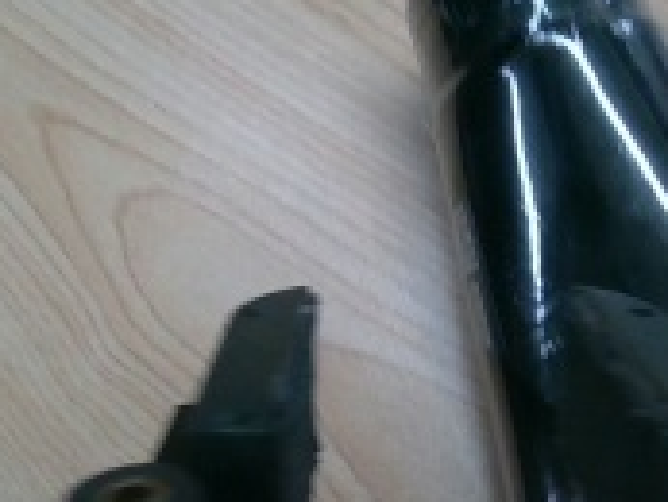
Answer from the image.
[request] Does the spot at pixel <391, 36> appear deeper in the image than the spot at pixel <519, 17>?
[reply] yes
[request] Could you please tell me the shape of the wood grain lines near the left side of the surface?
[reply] Nested, curved arches
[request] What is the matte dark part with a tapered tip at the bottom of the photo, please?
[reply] A gripper finger
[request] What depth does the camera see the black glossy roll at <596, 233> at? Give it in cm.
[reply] 10.8
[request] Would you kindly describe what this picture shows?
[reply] A dark gripper finger is above a light wood-grain surface, with a shiny black object along the right side.
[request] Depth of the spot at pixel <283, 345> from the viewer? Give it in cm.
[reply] 8.8
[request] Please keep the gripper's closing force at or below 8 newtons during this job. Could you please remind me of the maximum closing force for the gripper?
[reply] The maximum closing force is 8 newtons.
